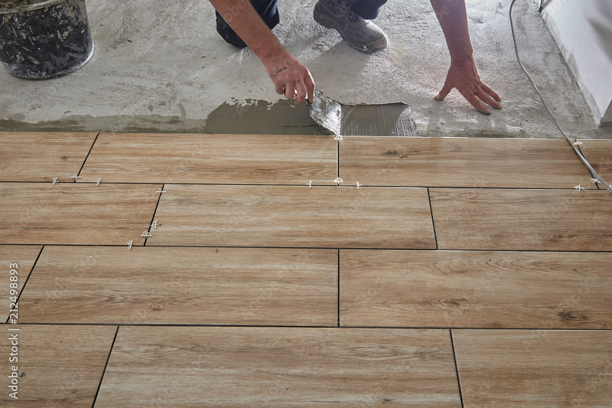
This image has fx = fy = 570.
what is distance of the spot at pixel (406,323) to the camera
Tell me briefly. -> It's roughly 41.6 in from the lens.
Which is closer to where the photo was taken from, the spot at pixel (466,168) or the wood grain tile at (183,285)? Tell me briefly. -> Closer: the wood grain tile at (183,285)
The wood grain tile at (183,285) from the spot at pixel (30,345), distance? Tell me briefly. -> Best guess: 11.4 in.
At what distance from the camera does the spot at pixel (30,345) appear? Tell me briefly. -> Looks like 40.9 in.
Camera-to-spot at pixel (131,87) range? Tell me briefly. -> 61.2 in, roughly.
